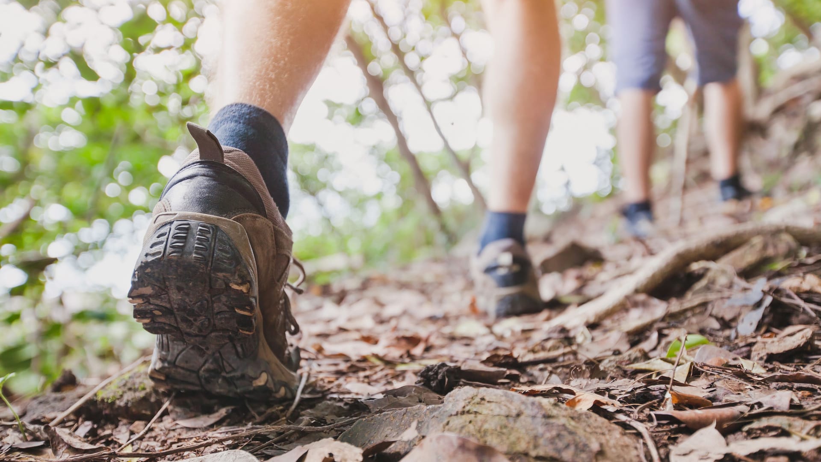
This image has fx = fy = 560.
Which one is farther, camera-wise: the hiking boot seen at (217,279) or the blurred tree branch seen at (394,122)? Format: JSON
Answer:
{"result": "blurred tree branch"}
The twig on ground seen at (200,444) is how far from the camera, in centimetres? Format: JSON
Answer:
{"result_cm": 37.3}
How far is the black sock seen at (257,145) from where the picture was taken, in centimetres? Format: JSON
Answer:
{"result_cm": 43.3}
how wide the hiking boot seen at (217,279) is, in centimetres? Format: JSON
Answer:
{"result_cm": 11.1}
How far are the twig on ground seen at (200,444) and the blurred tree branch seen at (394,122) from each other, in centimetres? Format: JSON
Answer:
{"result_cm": 137.7}
